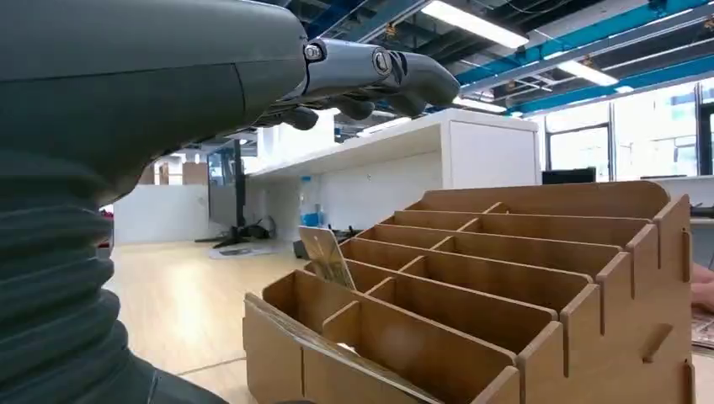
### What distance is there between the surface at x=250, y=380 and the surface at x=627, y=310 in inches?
9.0 in

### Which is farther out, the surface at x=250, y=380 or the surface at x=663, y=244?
the surface at x=250, y=380

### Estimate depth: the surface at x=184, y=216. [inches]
55.8 in

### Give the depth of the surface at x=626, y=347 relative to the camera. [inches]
5.7 in

